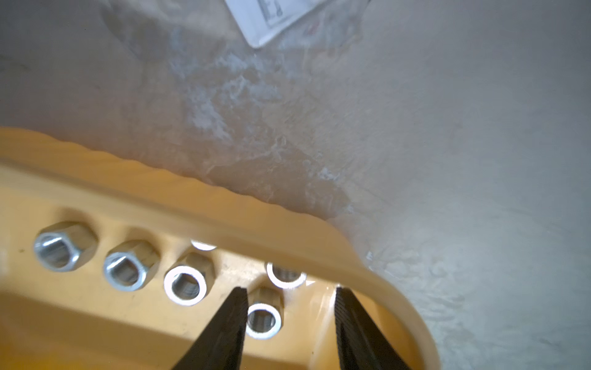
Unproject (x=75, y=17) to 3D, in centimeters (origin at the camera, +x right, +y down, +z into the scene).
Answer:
(-10.8, -7.7, 10.3)

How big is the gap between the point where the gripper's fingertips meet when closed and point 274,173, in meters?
0.062

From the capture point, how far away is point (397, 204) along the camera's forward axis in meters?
0.124

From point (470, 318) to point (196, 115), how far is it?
214 mm

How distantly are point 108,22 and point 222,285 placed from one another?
0.485ft

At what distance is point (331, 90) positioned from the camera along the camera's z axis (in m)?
0.110

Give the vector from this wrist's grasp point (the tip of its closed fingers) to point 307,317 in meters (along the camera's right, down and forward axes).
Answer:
(0.010, 0.032, 0.043)

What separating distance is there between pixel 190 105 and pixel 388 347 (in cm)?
12.8

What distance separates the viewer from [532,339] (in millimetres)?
146

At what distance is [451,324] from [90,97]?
10.11 inches

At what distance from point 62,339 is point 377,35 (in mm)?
266

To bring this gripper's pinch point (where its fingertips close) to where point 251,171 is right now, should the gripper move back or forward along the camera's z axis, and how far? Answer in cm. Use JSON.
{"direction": "forward", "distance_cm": 2.3}

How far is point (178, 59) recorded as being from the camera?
10.7 centimetres

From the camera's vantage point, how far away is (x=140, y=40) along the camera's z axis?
10.5 centimetres

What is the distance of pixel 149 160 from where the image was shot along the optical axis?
0.382 ft

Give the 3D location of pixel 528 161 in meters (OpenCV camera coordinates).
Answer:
(0.135, -0.012, 0.118)

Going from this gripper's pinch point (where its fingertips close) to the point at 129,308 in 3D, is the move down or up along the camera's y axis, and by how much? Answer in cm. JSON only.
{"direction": "down", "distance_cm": 2.7}

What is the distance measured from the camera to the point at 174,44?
0.105 m

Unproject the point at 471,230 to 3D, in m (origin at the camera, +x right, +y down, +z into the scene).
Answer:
(0.111, 0.027, 0.128)

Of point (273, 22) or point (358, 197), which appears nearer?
point (273, 22)

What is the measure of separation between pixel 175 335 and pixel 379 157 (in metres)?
0.172

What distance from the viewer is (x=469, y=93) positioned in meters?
0.111

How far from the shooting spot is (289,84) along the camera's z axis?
109 mm
